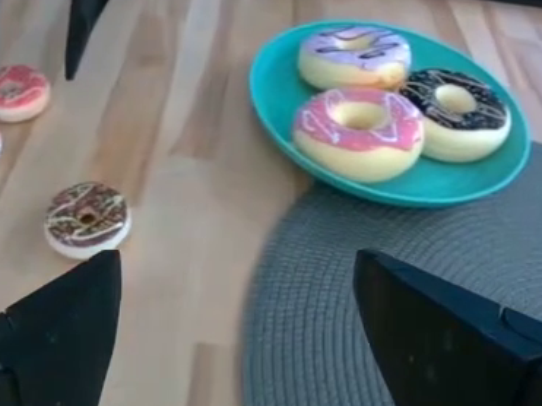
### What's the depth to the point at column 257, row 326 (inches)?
10.1

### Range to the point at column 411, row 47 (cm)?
41.6

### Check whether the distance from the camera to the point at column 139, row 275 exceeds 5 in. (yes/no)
Yes

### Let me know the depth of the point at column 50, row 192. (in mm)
283

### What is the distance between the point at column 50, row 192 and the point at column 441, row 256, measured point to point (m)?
0.246

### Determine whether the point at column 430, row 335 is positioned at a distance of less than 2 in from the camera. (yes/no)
No

